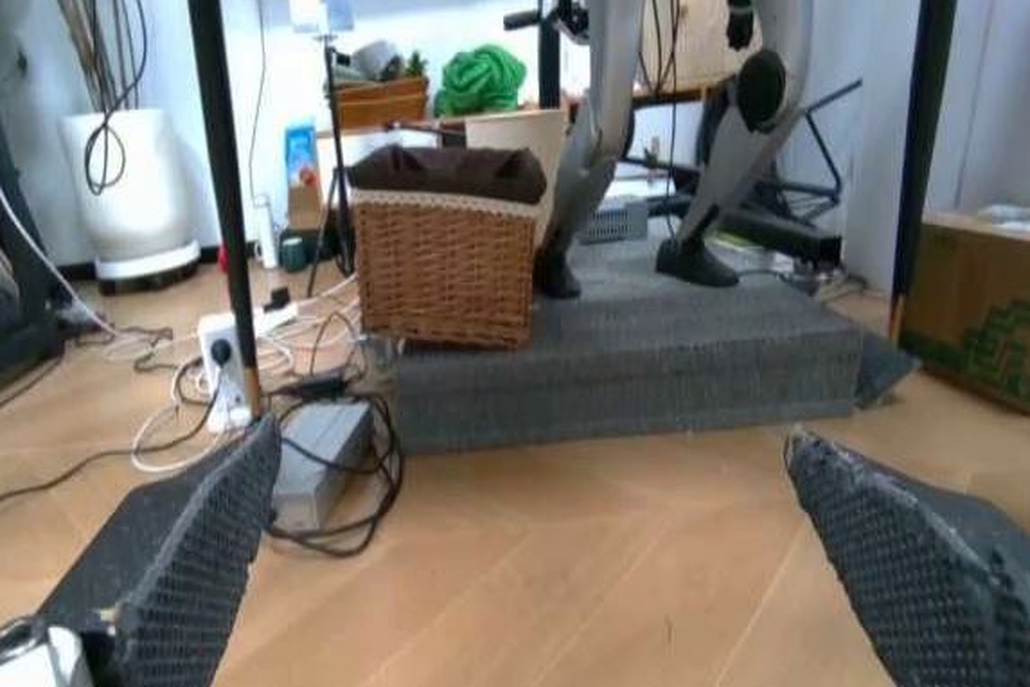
How far back from the lens is the wicker basket near [444, 259]?
A: 79.4 inches
B: 37.9 inches
B
How long is the wicker basket near [444, 259], measured along its longest visible side?
A: 11.4 inches
B: 5.6 inches
A
